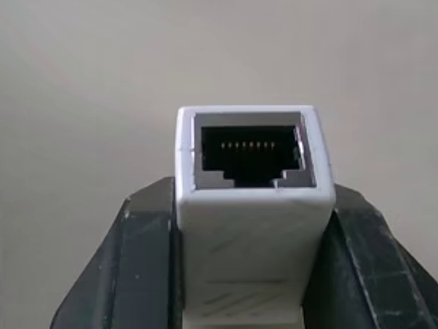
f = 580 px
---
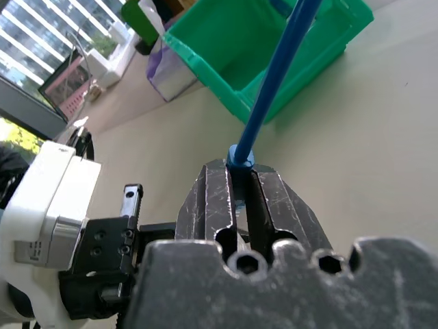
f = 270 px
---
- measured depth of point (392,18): 8.3 inches
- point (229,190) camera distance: 2.9 inches
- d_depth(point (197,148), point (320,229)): 8.2 inches
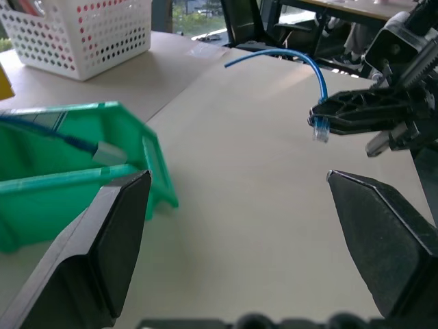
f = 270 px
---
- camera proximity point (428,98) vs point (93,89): point (428,98)
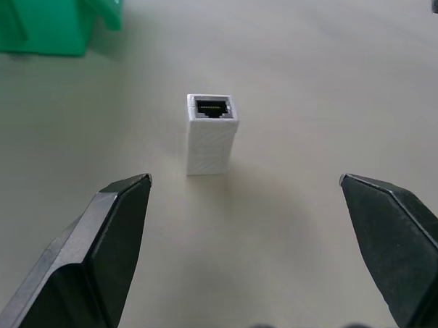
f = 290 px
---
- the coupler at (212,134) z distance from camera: 4.7 inches
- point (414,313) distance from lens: 2.5 inches
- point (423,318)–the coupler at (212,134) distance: 3.5 inches
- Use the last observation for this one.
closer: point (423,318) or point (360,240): point (423,318)
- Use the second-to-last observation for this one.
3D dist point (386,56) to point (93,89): 16.4 inches
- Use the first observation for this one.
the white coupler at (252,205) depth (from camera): 3.0 inches
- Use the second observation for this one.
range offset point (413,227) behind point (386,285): 3.4 inches
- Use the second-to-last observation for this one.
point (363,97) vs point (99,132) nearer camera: point (363,97)
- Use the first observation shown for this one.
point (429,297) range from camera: 2.6 inches
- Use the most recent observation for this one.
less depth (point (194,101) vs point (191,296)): point (191,296)
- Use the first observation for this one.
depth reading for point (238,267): 3.3 inches
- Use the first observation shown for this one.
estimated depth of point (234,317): 3.5 inches
